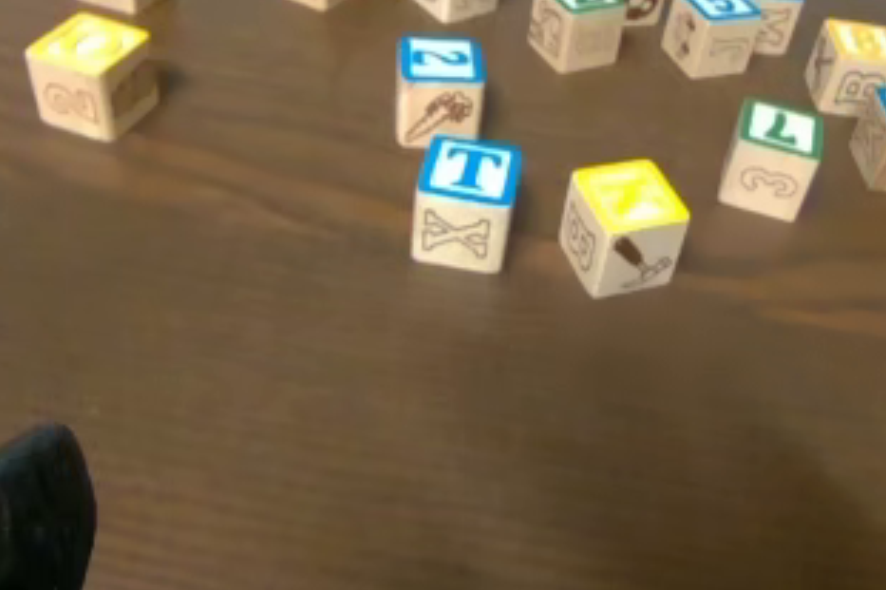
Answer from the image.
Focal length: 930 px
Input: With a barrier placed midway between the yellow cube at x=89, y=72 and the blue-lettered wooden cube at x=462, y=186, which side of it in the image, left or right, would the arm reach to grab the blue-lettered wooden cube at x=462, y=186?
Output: Right.
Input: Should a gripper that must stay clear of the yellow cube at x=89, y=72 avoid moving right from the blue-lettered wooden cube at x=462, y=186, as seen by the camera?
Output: No.
